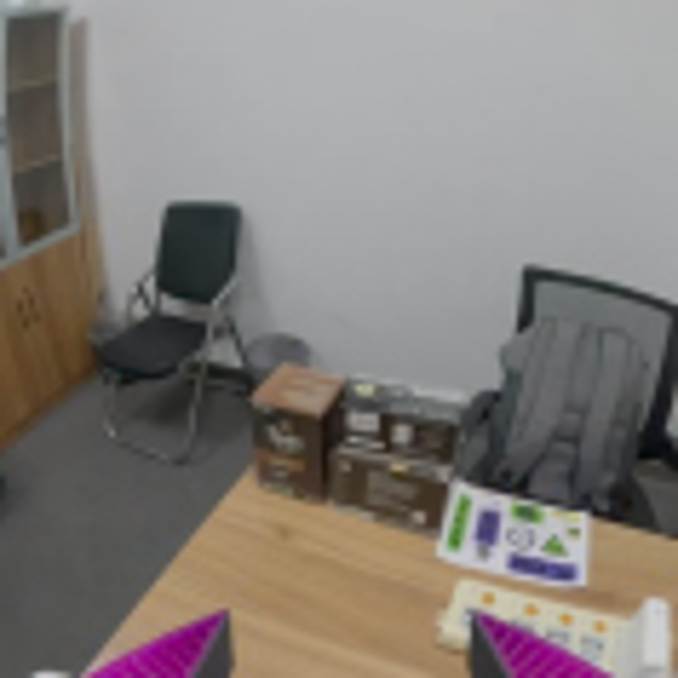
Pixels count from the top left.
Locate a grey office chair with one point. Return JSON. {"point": [657, 324]}
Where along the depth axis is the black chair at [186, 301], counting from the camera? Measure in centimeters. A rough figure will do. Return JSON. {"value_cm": 190}
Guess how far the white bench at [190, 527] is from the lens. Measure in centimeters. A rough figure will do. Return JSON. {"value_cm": null}
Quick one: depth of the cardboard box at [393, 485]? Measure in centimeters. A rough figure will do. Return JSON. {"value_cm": 56}
